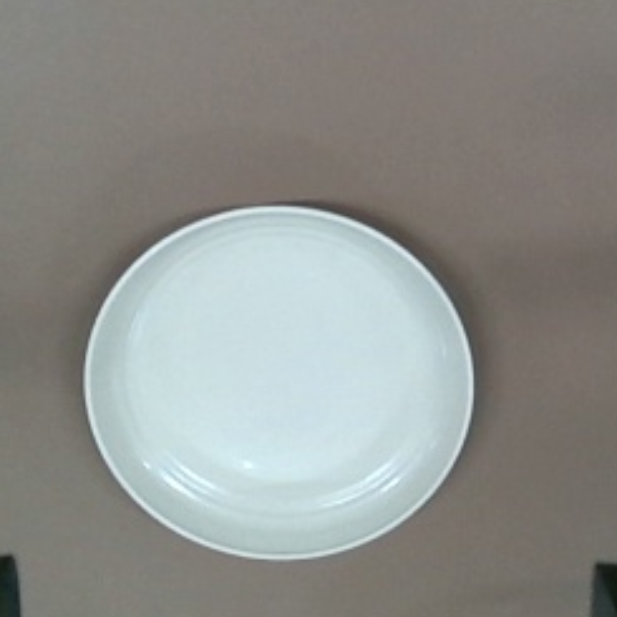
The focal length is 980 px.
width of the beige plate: 20 centimeters.
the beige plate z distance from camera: 52 centimeters.
